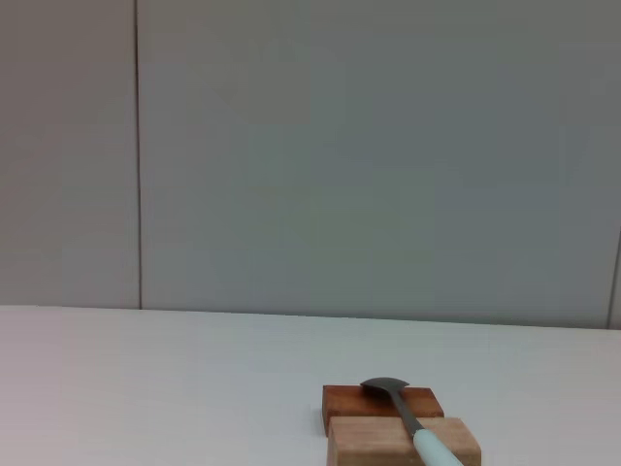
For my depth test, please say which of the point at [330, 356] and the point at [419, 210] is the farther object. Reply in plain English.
The point at [419, 210], it's more distant.
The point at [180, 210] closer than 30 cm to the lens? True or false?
false
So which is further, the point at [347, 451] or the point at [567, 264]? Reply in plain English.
The farther one is the point at [567, 264].
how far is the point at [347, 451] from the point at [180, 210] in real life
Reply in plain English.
About 31 cm.
